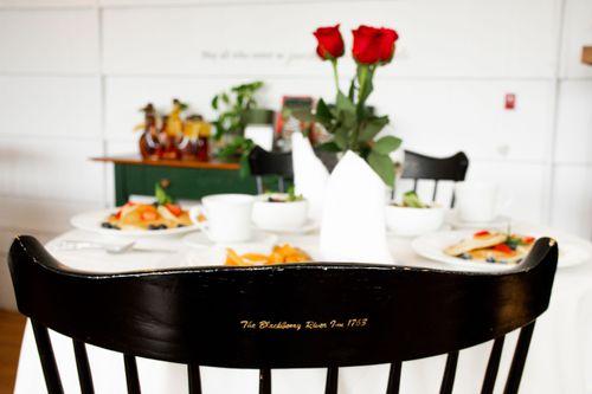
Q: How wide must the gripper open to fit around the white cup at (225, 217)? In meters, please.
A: Best guess: 0.082 meters.
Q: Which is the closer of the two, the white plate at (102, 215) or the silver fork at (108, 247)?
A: The silver fork is in front.
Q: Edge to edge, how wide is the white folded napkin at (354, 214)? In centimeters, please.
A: 9.7 centimeters
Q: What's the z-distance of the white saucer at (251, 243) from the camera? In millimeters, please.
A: The depth is 1656 millimeters.
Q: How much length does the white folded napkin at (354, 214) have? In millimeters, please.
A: Somewhere around 174 millimeters.
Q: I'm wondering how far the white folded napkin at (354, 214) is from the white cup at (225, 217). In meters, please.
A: That's roughly 0.257 meters.
